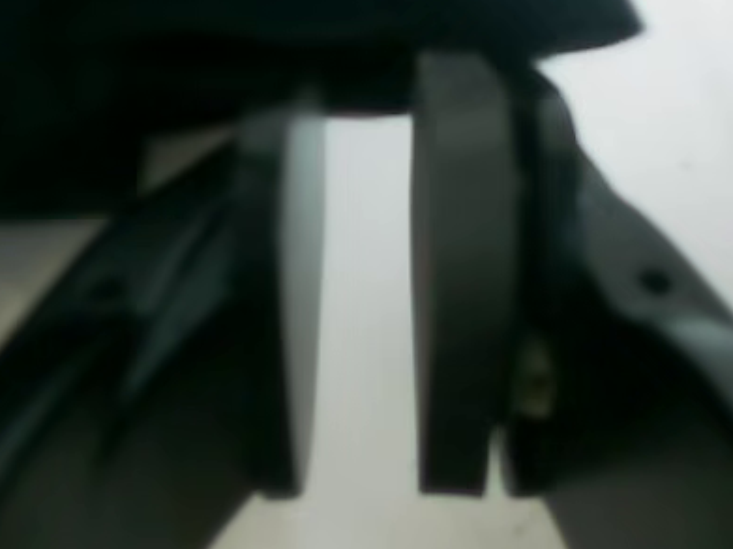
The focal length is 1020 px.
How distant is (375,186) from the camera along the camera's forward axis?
15.6cm

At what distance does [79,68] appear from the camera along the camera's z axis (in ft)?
0.459

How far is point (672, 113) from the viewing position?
0.171m

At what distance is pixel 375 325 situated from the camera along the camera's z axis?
0.161 meters

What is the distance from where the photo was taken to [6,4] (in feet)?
0.458

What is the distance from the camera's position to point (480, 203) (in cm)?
9.0

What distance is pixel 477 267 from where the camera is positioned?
0.090 m

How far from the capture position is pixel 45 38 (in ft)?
0.459
